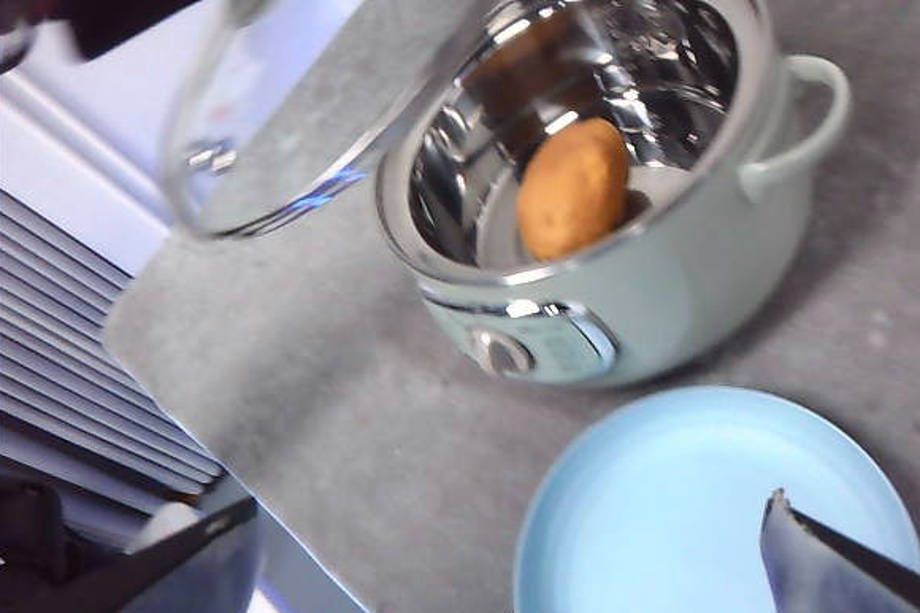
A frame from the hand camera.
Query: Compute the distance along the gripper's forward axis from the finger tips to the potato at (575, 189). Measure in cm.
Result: 30cm
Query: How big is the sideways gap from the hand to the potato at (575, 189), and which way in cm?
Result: Right 3cm
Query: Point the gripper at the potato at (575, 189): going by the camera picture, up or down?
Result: Up
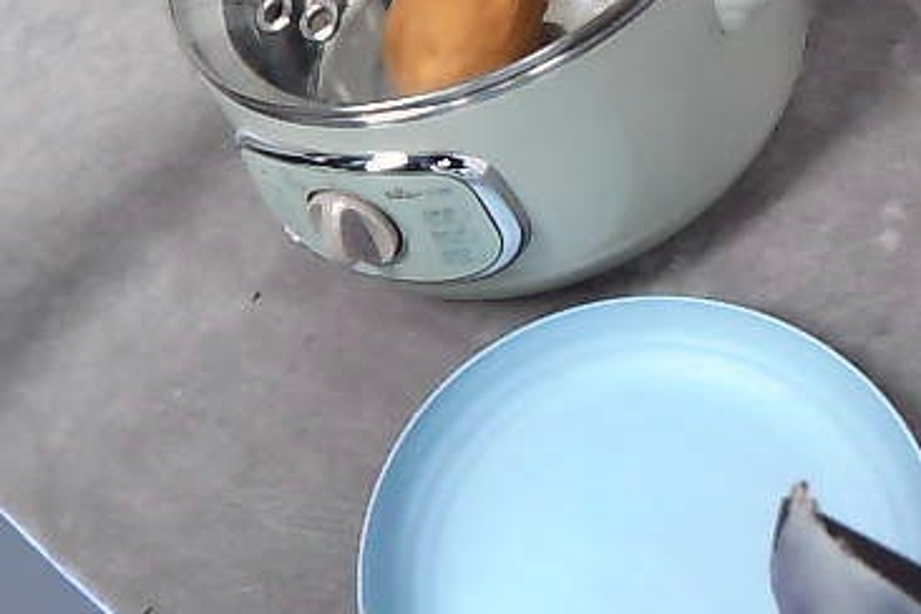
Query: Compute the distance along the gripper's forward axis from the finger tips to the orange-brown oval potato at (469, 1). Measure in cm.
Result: 35cm
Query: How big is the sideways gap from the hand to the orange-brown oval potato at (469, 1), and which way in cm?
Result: Right 4cm
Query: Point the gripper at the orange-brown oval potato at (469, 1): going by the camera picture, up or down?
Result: Up
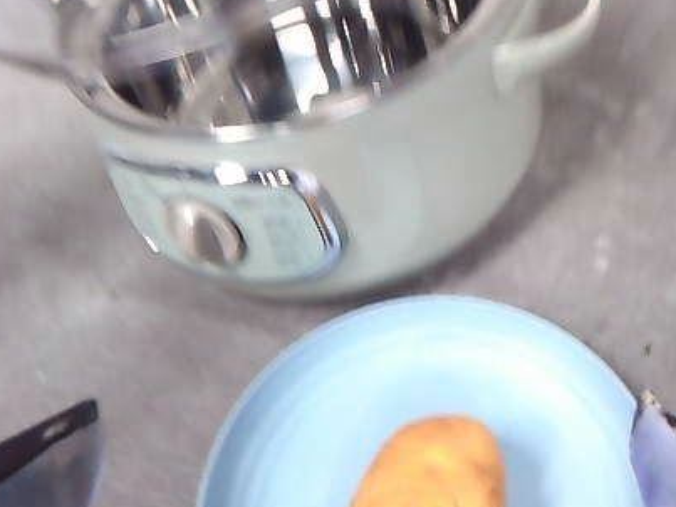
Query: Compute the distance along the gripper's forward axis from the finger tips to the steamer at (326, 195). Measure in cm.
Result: 21cm
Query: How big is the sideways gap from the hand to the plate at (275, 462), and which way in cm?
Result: Left 4cm
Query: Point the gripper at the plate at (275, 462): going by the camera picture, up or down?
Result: Down
